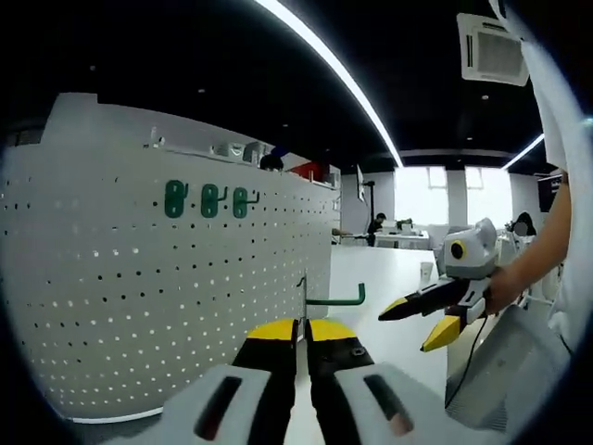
Prompt: In the actual world, pixel (418, 173) is how far from the white perforated mounting plate at (139, 278) in centimeters? Leave out the unit.
Response: 613.0

Prompt: Estimate how far pixel (385, 350) lies from pixel (183, 133) in the physical scene. Use centimeters. Leave out the unit.
Response: 315.2

Prompt: Compute the norm of the vector from pixel (397, 153) to pixel (374, 350). Use centimeters. Leave out the unit.
Response: 469.9

Prompt: How far away from the viewer does the white perforated mounting plate at (139, 278) sit in centimeters? Leave out the unit.
Response: 16.2

Prompt: Based on this photo, what's the distance between pixel (282, 334) and pixel (141, 278) in centimeters? Leave out the unit.
Response: 18.9

Prompt: What distance separates pixel (141, 278) from the camera in centimeters? Leave out the unit.
Response: 16.4

